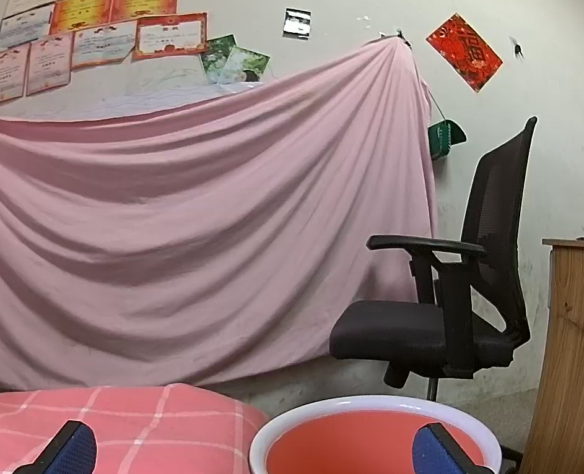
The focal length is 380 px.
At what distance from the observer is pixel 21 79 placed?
1150 mm

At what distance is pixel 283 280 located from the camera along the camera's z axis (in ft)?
4.03

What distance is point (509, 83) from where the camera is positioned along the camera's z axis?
1.52 meters

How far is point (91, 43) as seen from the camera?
1.21m

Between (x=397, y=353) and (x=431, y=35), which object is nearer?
(x=397, y=353)

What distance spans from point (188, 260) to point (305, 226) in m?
0.40

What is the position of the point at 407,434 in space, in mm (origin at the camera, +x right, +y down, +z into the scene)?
(161, 253, 439)

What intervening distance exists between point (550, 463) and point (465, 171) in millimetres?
1131

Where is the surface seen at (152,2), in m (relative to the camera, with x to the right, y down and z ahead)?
(-0.510, -0.981, 1.255)

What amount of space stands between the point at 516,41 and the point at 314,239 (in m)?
1.58

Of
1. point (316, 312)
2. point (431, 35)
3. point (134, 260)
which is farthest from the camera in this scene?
point (431, 35)

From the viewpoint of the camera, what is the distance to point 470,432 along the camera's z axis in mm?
367

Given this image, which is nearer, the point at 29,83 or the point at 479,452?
the point at 479,452

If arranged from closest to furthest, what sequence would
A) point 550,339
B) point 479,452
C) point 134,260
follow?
point 479,452
point 550,339
point 134,260

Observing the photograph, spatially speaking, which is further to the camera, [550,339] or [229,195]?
[229,195]

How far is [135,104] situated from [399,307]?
110.3 cm

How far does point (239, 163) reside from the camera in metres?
1.25

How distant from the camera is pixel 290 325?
1233 mm

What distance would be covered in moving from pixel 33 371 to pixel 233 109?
113.6 centimetres

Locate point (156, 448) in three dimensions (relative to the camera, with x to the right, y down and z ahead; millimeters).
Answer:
(-129, 200, 307)

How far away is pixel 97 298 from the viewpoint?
1.11 metres

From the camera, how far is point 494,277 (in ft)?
2.45

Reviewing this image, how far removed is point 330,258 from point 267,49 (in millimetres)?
818
